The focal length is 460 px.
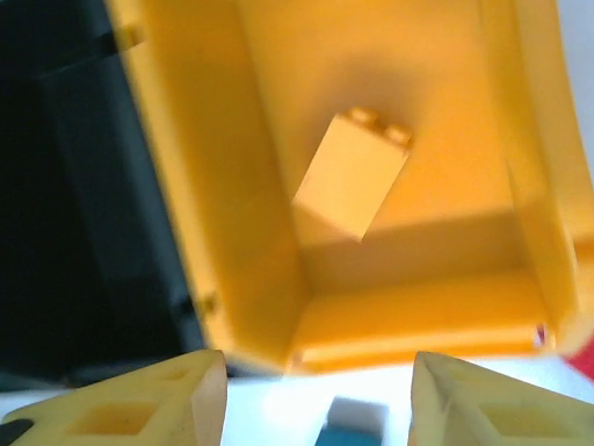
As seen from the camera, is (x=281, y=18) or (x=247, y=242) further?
(x=281, y=18)

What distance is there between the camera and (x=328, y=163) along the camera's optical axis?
0.573 feet

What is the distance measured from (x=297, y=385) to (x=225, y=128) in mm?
145

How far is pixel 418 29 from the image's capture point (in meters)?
0.183

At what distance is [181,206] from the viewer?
14.8cm

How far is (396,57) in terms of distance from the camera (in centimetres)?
18.8

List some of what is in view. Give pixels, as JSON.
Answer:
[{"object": "glossy yellow container", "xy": [524, 141]}]

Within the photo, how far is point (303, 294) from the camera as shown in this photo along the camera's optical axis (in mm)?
215

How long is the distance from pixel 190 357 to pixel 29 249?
0.603 feet

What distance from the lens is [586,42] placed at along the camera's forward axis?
0.168m

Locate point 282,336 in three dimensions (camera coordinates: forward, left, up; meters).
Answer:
(0.188, 0.006, -0.046)

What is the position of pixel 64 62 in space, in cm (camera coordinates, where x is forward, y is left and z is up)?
(23.2, 11.8, 8.2)

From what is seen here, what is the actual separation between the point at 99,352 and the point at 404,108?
195 mm

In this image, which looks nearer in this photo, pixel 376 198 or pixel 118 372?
pixel 376 198

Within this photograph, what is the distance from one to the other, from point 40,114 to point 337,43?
0.162m

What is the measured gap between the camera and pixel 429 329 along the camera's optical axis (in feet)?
0.566

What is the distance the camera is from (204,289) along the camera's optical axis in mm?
153

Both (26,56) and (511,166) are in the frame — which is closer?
(511,166)
